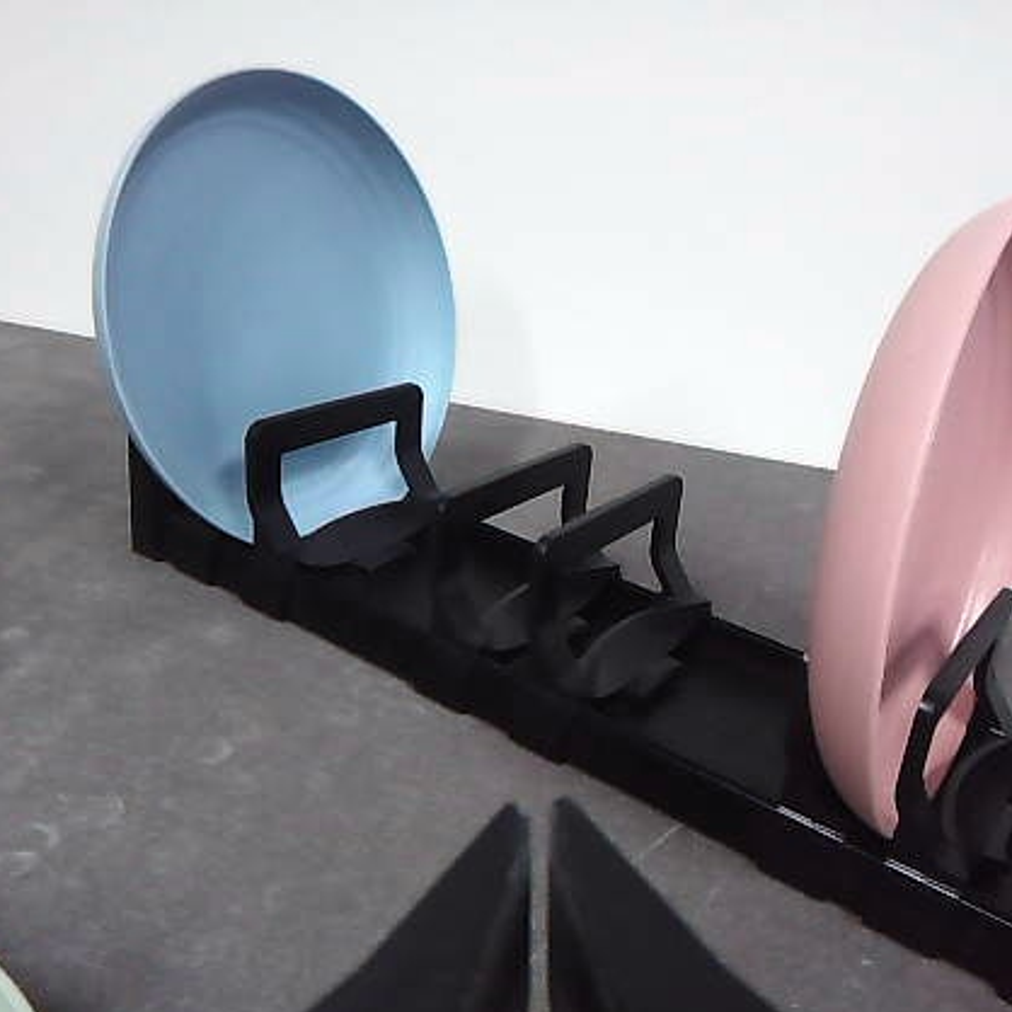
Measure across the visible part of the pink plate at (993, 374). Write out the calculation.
Real size ≈ 17.2 cm
Edges: (856, 809), (1008, 201)
Size in the image = √((1008 − 856)² + (809 − 201)²) = 627 px
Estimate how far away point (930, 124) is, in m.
0.63
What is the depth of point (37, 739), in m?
0.37
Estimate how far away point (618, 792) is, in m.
0.38
